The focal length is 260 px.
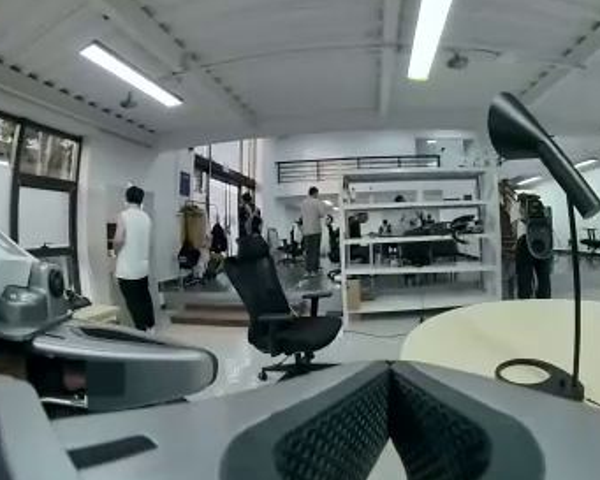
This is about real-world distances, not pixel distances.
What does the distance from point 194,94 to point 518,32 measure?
3719 millimetres

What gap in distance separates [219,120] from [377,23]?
9.615 feet

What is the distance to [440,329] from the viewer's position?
2.737 feet

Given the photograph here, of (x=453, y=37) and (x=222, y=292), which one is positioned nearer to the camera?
(x=453, y=37)

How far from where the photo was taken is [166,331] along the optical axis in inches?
142.12

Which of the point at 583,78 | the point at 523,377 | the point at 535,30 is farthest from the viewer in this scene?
the point at 583,78

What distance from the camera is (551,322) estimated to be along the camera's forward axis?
0.665 m

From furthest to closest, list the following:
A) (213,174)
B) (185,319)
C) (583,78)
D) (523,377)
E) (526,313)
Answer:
(213,174), (185,319), (583,78), (526,313), (523,377)

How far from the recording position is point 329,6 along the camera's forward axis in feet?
5.747

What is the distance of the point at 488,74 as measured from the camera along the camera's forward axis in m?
2.235

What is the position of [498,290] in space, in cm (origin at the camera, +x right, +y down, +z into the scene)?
(254.3, 72.1, 282.0)

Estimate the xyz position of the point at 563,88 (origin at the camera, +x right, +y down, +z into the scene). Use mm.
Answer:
(3142, -1976, 1966)

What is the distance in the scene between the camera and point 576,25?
109.0 cm

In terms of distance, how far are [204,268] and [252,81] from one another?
3683mm

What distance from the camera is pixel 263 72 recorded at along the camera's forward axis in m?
2.841

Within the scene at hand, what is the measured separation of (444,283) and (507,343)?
11.612 feet

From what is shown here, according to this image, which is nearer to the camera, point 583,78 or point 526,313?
point 526,313

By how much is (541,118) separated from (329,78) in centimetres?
331.5

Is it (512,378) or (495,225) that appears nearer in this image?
(512,378)

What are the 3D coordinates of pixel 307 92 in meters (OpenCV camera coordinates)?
(0.004, -1.880, 3.223)

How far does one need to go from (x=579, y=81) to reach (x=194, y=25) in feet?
13.964

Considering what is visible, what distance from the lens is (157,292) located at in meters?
4.496

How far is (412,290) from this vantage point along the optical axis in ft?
11.937
